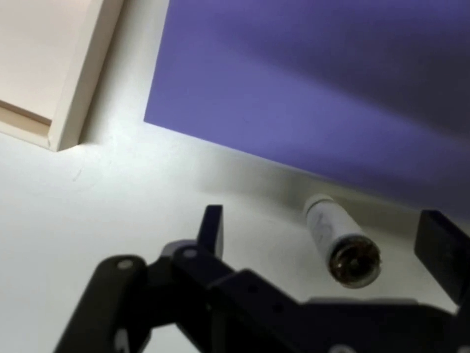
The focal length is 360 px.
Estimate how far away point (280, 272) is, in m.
0.24
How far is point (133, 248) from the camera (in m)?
0.23
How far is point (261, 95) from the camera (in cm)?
21.4
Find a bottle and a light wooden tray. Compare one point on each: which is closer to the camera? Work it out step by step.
Bottle: pixel (349, 252), depth ≈ 15.4 cm
Light wooden tray: pixel (22, 51), depth ≈ 20.3 cm
Depths: 15.4 < 20.3
Answer: bottle
